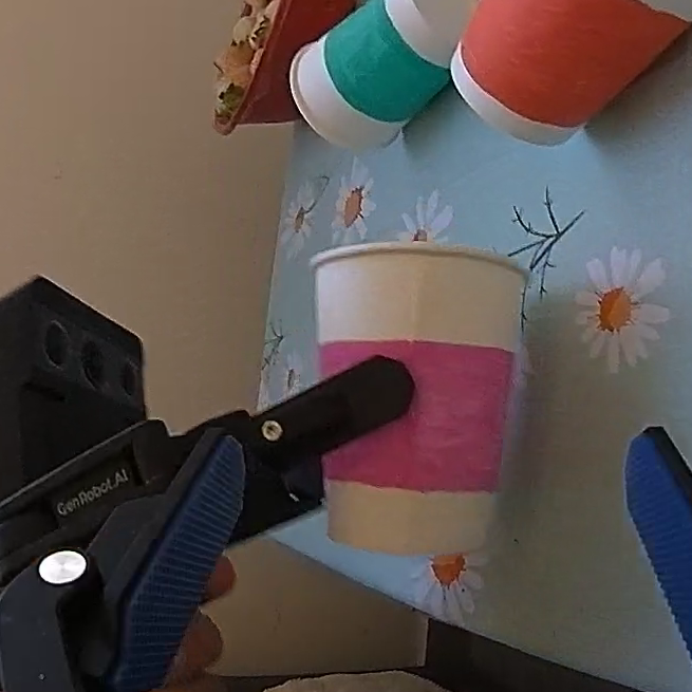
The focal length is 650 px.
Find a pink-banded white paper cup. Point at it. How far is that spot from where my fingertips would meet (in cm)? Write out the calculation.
Where the fingertips would meet: at (432, 456), depth: about 12.9 cm
Pink-banded white paper cup: at (409, 488), depth: about 17.8 cm
Ahead = object depth - fingertip depth = 17.8 - 12.9 = 4.9 cm
Right of the fingertips: about -0.6 cm
Down from the fingertips: about 2.4 cm
Straight-line distance = sqrt(ahead^2 + right^2 + down^2) = sqrt(4.9^2 + (-0.6)^2 + 2.4^2) = 5.5 cm
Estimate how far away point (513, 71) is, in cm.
19.7
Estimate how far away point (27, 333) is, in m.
0.186
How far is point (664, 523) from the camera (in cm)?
9.7
